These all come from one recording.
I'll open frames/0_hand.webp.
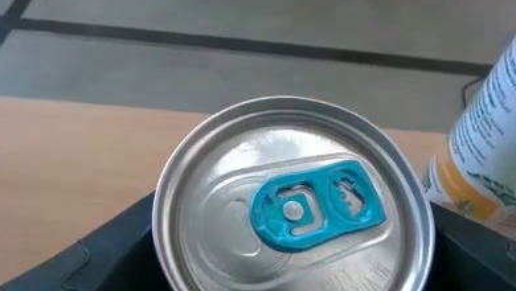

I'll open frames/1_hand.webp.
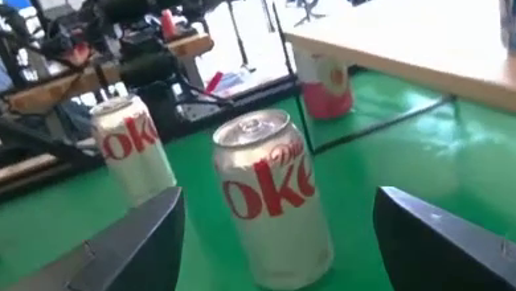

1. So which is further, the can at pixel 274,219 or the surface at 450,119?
The surface at 450,119.
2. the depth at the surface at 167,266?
9.0 cm.
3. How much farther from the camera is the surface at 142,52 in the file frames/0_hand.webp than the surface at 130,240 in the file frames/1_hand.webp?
166.8 cm.
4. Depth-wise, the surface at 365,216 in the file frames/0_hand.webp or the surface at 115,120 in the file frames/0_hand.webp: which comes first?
The surface at 365,216 in the file frames/0_hand.webp.
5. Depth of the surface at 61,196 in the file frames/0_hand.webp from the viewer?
22.4 cm.
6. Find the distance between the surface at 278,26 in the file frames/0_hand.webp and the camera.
188.3 cm.
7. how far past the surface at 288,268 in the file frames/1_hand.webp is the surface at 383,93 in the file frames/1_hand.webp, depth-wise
37.2 cm.
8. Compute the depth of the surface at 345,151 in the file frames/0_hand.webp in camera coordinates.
9.0 cm.
